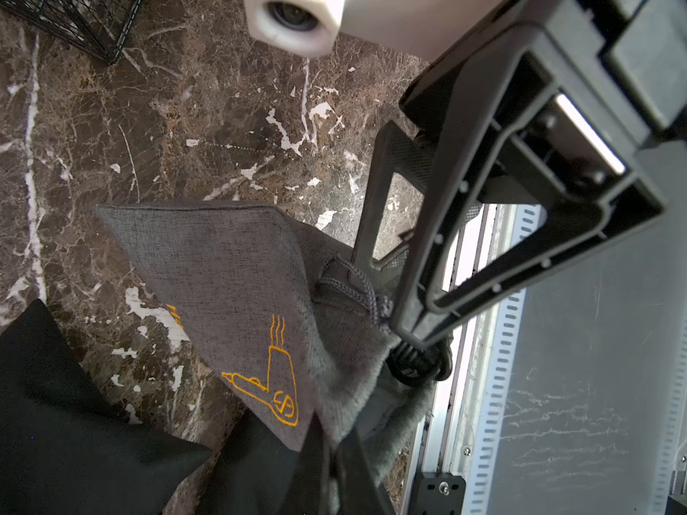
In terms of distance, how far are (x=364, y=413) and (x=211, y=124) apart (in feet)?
0.89

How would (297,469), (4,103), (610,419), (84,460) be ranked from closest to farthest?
(297,469) → (84,460) → (4,103) → (610,419)

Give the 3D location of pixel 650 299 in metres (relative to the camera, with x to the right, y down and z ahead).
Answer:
(0.481, 0.062, 0.476)

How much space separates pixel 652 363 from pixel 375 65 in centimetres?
60.3

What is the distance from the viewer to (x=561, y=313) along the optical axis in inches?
16.53

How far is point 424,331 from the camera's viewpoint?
9.6 cm

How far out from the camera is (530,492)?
41.5cm

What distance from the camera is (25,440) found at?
17.8cm

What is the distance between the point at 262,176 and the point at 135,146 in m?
0.11

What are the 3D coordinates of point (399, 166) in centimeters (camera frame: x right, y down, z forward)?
(2.7, -4.3, 14.6)

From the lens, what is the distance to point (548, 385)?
16.44 inches

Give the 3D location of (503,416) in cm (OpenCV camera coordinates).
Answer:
(21.3, 19.9, 39.6)

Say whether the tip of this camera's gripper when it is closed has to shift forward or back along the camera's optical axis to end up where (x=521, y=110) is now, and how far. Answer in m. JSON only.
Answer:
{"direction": "back", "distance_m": 0.020}

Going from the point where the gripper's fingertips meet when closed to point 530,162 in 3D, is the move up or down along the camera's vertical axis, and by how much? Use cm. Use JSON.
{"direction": "up", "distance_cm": 7.6}

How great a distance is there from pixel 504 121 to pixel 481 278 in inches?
1.75

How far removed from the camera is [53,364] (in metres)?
0.21

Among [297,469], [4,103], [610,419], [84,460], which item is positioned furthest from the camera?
[610,419]

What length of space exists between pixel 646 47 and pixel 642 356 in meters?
0.60

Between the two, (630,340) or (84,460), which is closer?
(84,460)

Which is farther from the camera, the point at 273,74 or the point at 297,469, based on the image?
the point at 273,74

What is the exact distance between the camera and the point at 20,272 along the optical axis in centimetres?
23.0

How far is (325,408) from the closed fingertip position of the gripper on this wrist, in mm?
17

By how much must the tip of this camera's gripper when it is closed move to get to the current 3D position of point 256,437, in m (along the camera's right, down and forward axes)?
(-0.068, 0.090, 0.142)

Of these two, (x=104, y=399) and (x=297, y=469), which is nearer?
(x=297, y=469)

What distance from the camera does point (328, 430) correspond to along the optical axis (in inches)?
3.08

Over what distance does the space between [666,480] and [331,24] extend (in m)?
0.80

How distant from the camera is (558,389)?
42.4 centimetres
